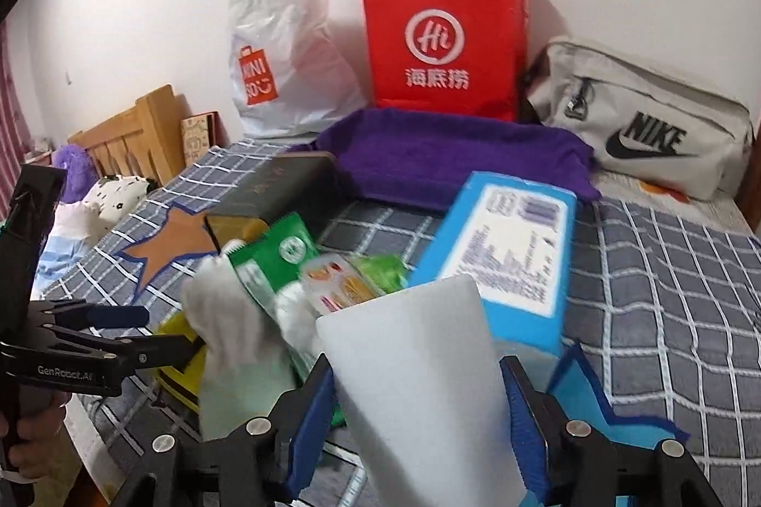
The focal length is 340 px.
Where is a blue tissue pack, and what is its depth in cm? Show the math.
Pixel: (516, 254)
Edge pixels: (436, 235), (569, 277)
Apparent span = √((569 - 436)² + (277 - 235)²) = 139 px
True span ≈ 8.6 cm
Distance from the camera = focal length · true span / apparent span = 340 · 8.6 / 139 = 21.0 cm
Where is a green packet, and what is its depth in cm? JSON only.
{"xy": [275, 259], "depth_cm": 19.7}
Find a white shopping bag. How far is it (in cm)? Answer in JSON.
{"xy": [286, 51], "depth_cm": 38.2}
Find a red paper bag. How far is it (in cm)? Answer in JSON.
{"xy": [445, 46], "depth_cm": 39.1}
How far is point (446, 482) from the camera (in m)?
0.09
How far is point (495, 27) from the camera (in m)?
0.35
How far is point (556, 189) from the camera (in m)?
0.24
